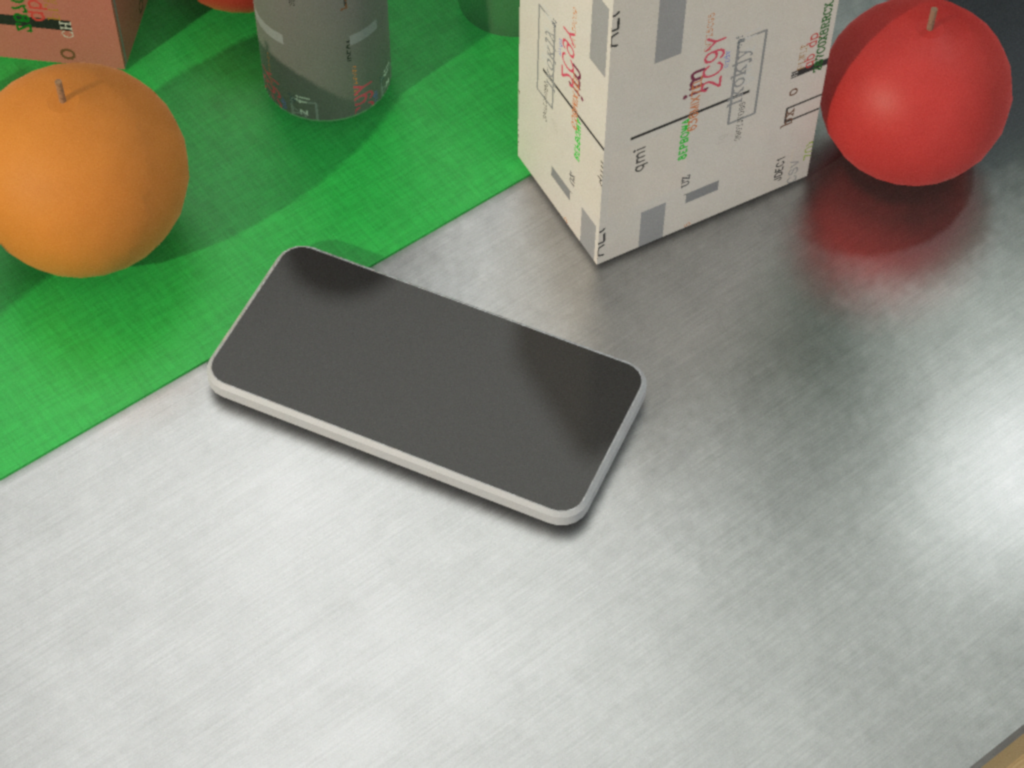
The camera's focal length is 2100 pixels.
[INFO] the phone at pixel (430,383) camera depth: 774 millimeters
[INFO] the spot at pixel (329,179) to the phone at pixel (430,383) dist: 115 millimeters
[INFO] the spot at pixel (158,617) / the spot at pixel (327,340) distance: 125 millimeters
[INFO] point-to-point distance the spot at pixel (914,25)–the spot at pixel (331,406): 266 millimeters
